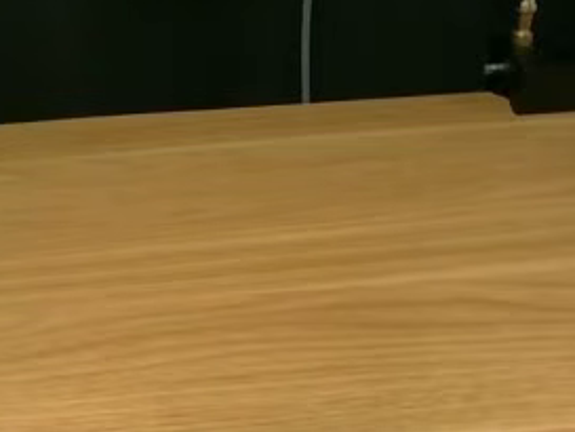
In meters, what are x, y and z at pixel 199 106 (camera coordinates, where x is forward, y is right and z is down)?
(0.710, -0.077, -0.094)

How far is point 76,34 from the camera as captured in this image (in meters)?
0.66

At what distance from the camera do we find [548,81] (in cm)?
59.7

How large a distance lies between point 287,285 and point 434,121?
0.23m

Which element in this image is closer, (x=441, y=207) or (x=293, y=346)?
(x=293, y=346)

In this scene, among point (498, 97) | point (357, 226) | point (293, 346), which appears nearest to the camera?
point (293, 346)

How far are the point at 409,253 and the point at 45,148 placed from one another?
263 millimetres

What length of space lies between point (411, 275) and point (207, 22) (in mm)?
345

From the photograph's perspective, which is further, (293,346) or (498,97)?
(498,97)

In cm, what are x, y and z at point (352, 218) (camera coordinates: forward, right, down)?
(46.8, 3.5, 0.2)

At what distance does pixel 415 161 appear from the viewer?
53.4 centimetres

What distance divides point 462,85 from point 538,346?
41.1cm

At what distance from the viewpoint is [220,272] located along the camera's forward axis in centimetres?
41.5

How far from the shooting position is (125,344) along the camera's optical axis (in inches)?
14.23

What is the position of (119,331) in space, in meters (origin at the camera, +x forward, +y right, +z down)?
(0.371, -0.077, 0.053)

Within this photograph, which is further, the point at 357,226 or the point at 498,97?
the point at 498,97

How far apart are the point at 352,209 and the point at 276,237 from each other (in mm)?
53

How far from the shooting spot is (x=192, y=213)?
0.47 meters

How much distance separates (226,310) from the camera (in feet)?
1.27

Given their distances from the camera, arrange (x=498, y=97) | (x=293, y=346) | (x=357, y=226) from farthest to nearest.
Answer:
(x=498, y=97), (x=357, y=226), (x=293, y=346)

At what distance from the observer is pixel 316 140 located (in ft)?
1.84

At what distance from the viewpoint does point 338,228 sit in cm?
45.6

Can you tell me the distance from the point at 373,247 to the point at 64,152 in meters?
0.23
